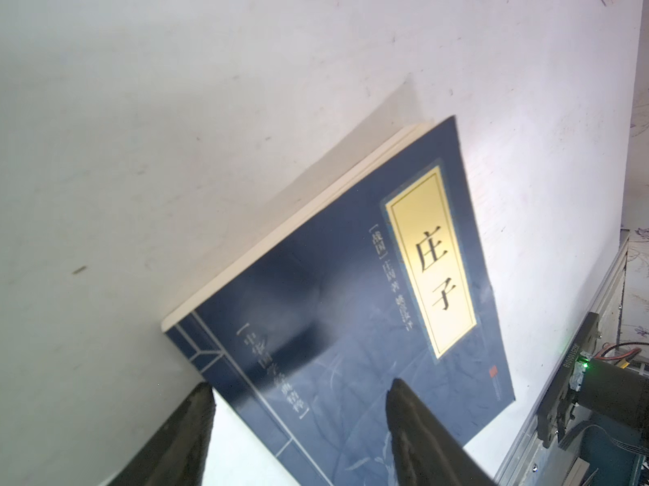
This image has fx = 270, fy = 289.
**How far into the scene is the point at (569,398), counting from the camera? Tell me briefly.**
Somewhere near 15.4in.

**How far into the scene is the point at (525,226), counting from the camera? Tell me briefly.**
Somewhere near 9.5in.

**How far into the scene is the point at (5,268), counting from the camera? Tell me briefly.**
Somewhere near 2.3in.

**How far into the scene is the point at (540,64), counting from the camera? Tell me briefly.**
Somewhere near 8.3in.

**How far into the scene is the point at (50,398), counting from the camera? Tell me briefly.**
Somewhere near 2.6in.

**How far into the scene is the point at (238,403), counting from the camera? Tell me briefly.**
Somewhere near 3.7in.

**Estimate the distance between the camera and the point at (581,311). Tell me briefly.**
Approximately 16.6in.

